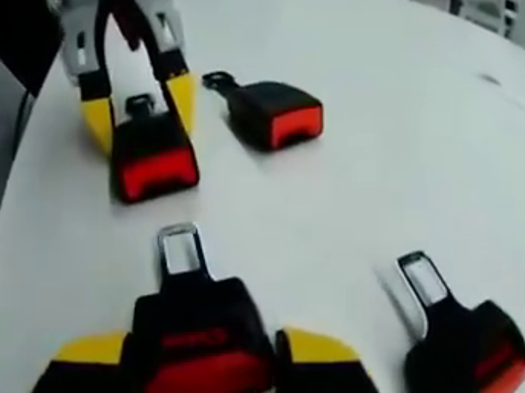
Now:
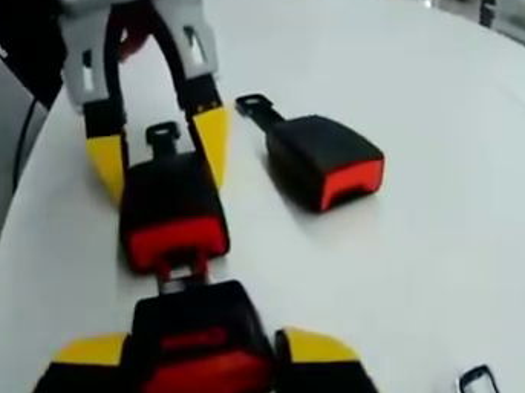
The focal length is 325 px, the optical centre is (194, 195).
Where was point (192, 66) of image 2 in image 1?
[164, 43]
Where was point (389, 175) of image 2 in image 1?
[333, 125]
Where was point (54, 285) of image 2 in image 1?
[55, 220]
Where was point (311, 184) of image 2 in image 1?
[262, 128]
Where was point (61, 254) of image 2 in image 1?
[60, 197]
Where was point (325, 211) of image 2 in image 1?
[275, 150]
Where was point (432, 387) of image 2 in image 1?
[378, 275]
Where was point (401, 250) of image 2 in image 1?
[342, 176]
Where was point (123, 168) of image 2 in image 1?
[111, 125]
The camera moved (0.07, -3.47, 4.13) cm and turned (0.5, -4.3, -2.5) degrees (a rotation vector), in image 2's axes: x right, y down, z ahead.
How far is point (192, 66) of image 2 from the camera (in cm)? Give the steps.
Match in image 1: (164, 43)
Lens distortion: too large to triangulate
Depth by eye ~ 17.8 cm
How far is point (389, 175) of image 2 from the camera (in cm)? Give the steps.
Match in image 1: (333, 125)
Lens distortion: too large to triangulate
Depth by eye ~ 18.8 cm
